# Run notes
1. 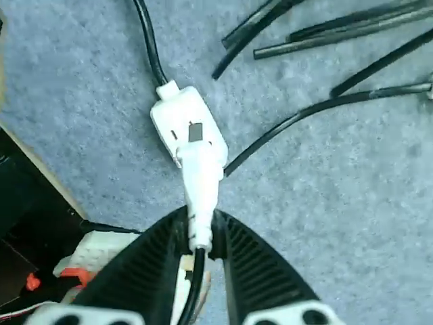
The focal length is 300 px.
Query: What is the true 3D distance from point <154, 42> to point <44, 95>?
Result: 8.0 centimetres.
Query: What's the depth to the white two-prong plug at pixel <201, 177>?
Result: 12.7 centimetres.
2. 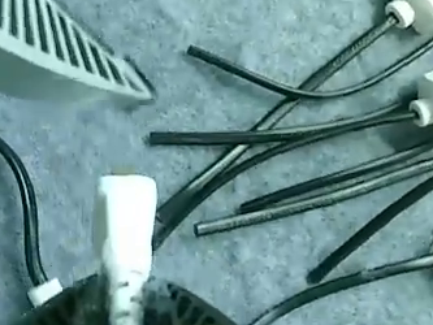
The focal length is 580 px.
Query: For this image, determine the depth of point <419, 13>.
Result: 24.3 centimetres.
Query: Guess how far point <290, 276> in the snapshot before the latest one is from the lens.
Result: 9.1 centimetres.
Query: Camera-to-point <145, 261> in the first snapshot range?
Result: 9.5 centimetres.
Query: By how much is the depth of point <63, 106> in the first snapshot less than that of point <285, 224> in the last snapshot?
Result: 4.5 centimetres.
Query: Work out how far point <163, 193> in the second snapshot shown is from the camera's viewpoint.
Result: 22.6 centimetres.
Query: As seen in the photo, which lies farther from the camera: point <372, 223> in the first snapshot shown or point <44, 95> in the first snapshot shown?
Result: Point <372, 223> in the first snapshot shown.
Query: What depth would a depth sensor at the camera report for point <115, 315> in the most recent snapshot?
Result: 12.1 centimetres.
